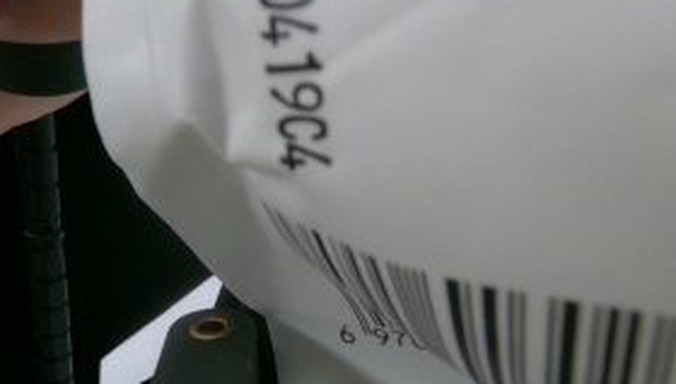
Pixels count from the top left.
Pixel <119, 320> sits 43 centimeters from the camera.
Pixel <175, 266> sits 45 centimeters from the camera.
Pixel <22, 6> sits 11 centimeters from the camera.
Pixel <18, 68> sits 12 centimeters from the camera.
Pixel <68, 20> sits 11 centimeters from the camera.
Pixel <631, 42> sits 4 centimeters from the camera.
